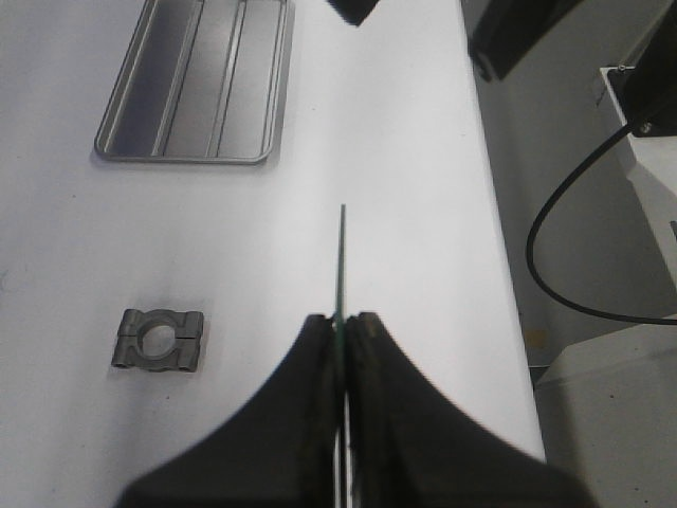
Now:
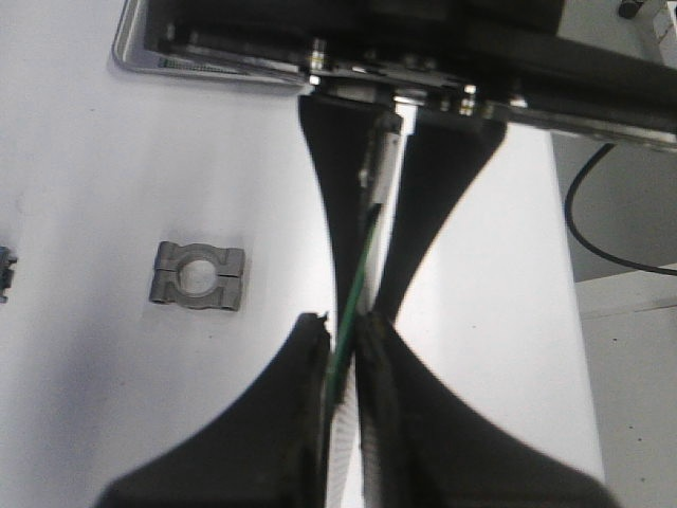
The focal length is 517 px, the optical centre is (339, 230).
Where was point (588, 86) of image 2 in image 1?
moved
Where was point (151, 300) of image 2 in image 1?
[114, 364]
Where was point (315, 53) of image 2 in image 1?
moved
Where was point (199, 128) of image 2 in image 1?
[167, 206]
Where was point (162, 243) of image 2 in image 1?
[126, 311]
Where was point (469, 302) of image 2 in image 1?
[417, 353]
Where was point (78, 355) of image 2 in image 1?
[44, 419]
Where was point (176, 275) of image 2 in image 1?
[137, 340]
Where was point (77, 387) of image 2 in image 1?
[41, 451]
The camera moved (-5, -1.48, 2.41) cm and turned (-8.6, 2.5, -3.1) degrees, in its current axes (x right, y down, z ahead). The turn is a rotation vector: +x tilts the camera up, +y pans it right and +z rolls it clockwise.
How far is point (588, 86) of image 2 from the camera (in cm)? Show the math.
Match in image 1: it moved, so can't triangulate
Estimated depth ~ 11.8 cm
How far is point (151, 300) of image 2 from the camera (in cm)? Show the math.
Match in image 1: (114, 364)
Lens distortion: small
Corrected for the turn = (114, 364) rotated by (8.6, -2.5, 3.1) degrees = (88, 273)
Parallax in x = 88 - 151 = -63 px
Pixels from centre = 88 - 339 = -251 px
Depth = (focal length * move right - pixels from centre * move ahead) / parallax = (517 * (-5) - (-251) * 2.41) / (-63) = (-2585 - (-604.91)) / (-63) = -1980.09 / (-63) = 31.4 cm
